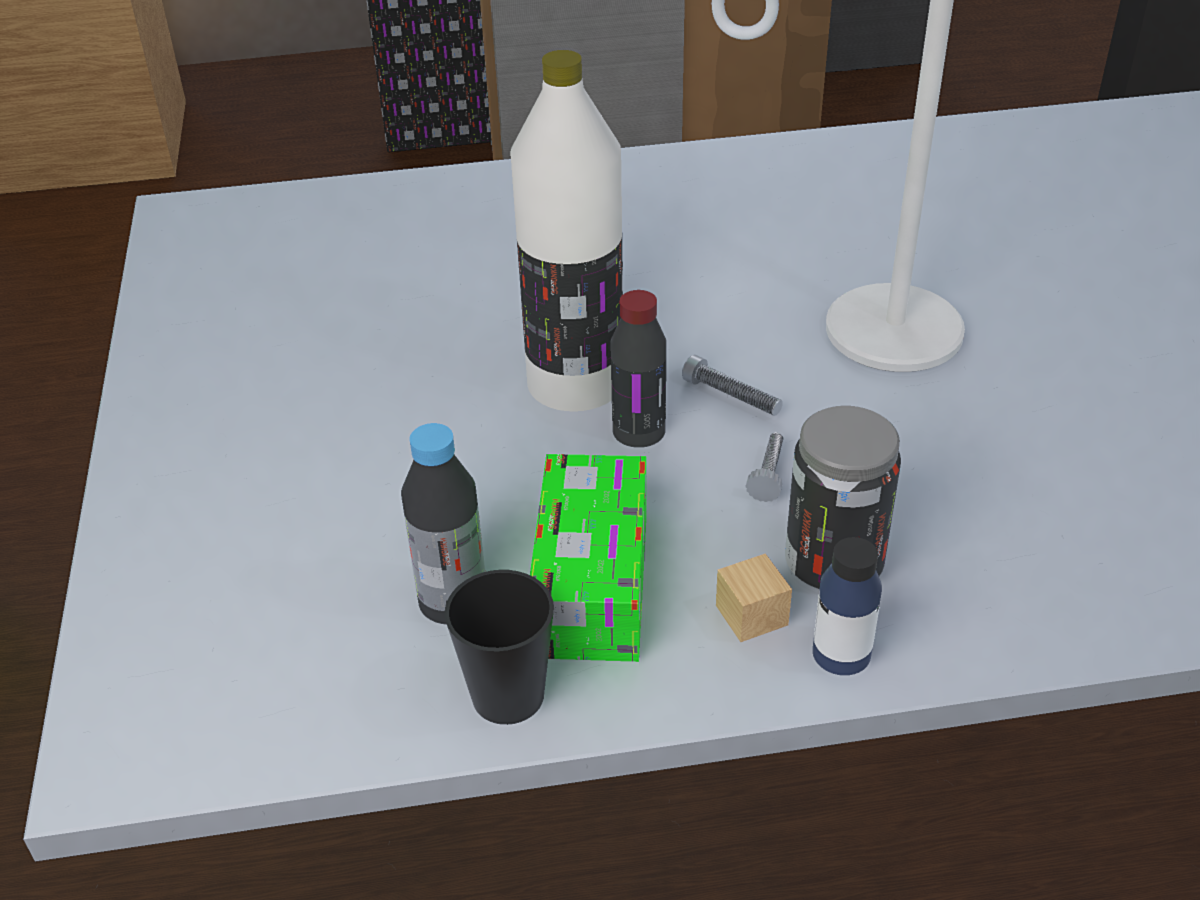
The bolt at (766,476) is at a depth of 1116 millimeters.
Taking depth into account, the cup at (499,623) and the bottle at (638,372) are 262 millimeters apart.
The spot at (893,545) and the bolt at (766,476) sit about 113 millimeters from each other.
